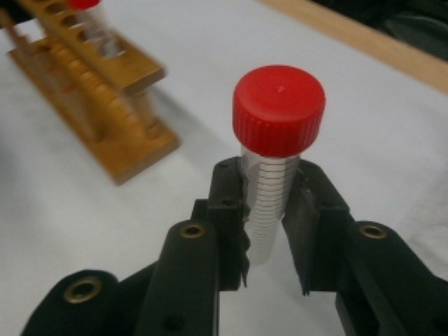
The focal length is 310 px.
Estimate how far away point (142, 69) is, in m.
0.214
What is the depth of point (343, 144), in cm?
28.6
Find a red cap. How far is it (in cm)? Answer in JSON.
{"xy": [279, 98], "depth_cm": 5.6}
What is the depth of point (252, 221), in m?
0.094
